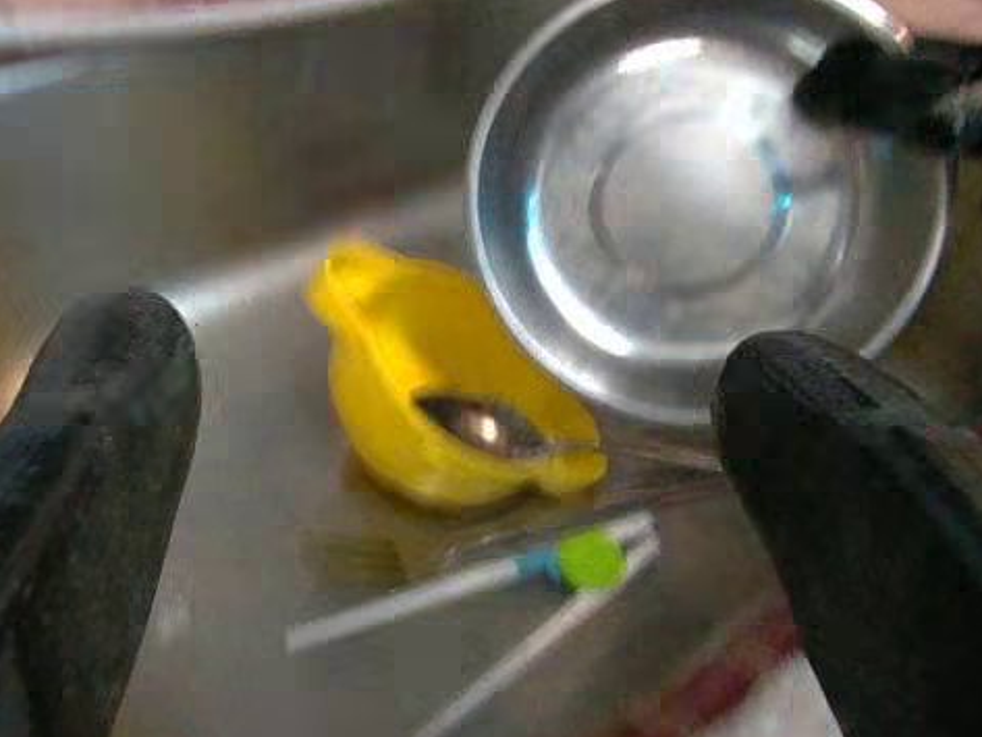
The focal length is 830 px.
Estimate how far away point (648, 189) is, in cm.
30.6
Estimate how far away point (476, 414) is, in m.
0.359
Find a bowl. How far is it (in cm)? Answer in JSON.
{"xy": [665, 216], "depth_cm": 30.4}
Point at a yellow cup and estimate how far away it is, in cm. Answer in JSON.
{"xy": [416, 326], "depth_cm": 37.8}
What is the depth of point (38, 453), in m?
0.068
